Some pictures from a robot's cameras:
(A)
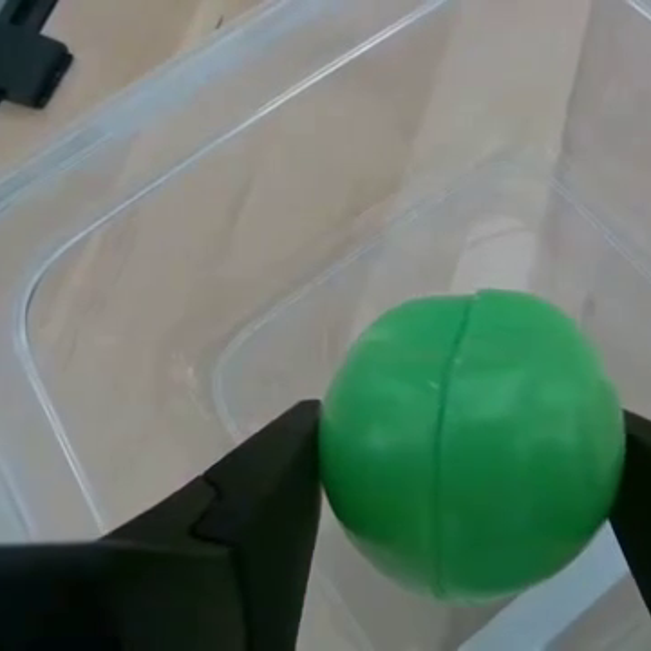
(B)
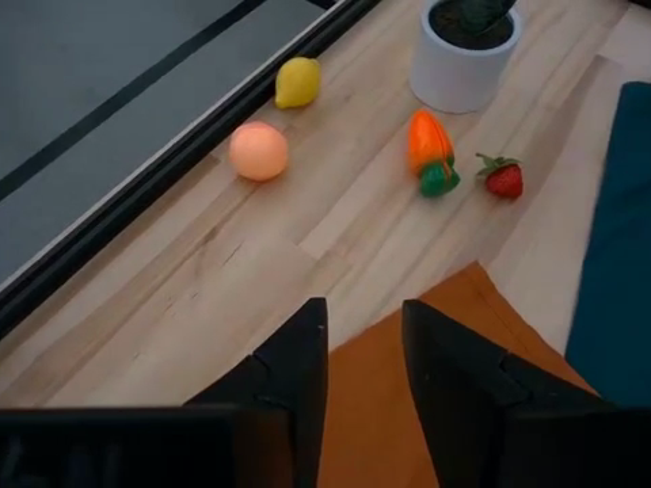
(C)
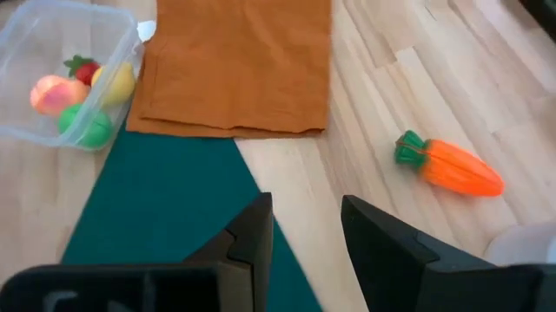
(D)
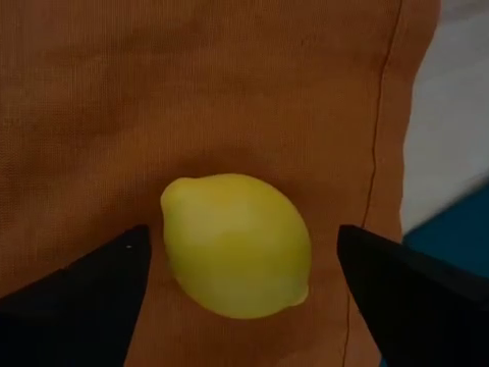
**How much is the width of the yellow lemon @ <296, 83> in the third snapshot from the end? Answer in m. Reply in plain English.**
It measures about 0.045 metres.

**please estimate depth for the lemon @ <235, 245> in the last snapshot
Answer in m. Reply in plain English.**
Its depth is about 0.092 metres.

